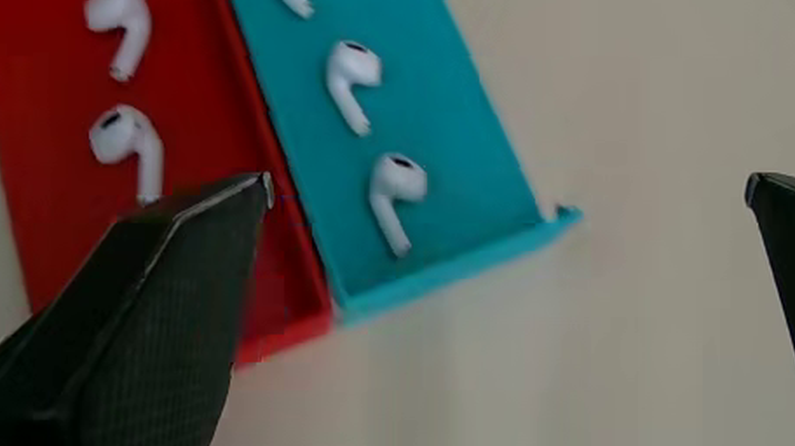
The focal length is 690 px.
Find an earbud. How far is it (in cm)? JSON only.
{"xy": [121, 135], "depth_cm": 21.0}
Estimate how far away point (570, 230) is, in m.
0.242
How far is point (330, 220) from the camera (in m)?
0.219
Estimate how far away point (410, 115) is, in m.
0.242
